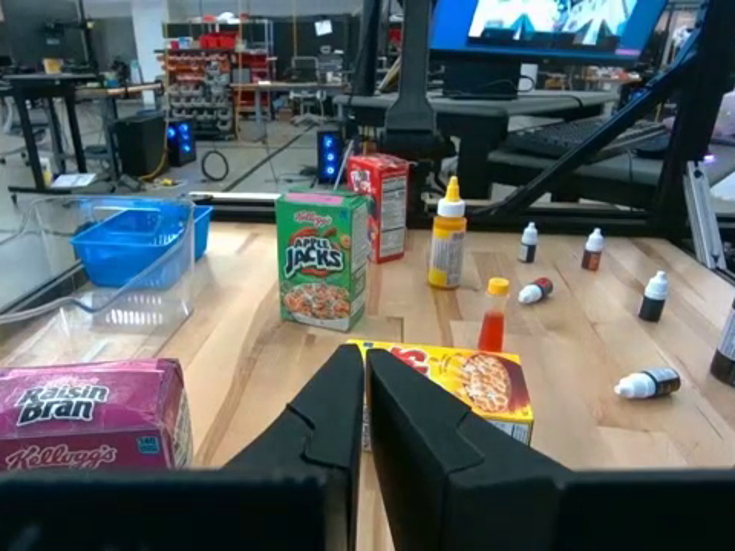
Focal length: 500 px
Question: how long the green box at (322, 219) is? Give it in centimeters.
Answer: It comes to about 13.4 cm.

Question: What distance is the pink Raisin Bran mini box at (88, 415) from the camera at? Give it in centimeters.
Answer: Roughly 17.7 cm from the viewpoint.

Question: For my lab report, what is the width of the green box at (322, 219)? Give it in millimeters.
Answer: About 85 mm, judging by the image.

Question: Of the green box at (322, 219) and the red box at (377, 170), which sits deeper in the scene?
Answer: It's the red box.

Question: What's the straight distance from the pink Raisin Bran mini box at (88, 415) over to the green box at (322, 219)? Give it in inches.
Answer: My estimate is 12.1 in.

